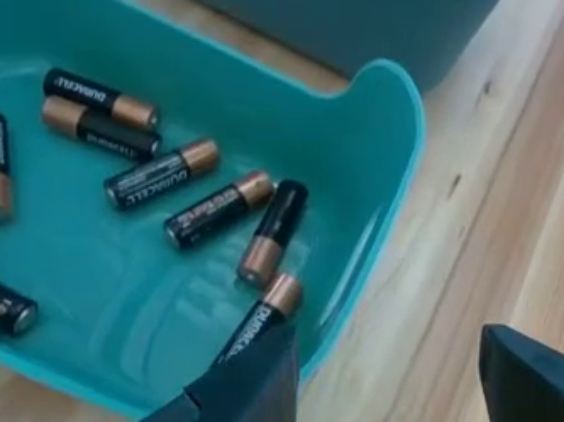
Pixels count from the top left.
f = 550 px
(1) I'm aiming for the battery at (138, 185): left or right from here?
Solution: left
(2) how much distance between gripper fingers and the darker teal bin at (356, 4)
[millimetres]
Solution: ~193 mm
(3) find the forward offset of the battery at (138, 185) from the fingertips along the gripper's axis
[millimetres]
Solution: ~123 mm
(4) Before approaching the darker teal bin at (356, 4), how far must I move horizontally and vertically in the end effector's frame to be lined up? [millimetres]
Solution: left: 5 mm; up: 79 mm
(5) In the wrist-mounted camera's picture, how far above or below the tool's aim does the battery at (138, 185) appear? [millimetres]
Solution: up: 7 mm
